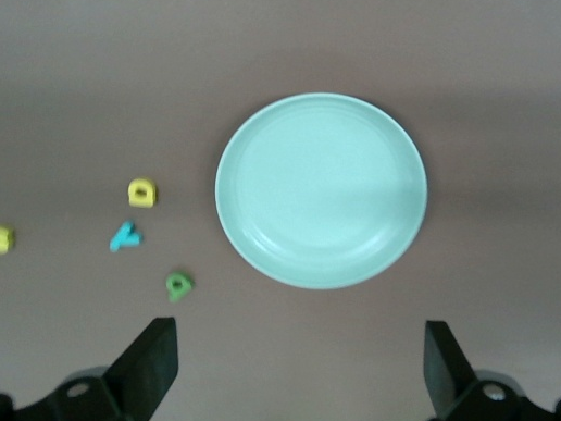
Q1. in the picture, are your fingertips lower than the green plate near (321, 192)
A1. Yes.

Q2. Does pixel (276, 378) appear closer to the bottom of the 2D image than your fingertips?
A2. Yes.

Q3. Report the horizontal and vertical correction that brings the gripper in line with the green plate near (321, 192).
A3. Right: 3 mm, then up: 16 mm.

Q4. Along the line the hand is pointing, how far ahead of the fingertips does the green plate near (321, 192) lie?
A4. About 255 mm.

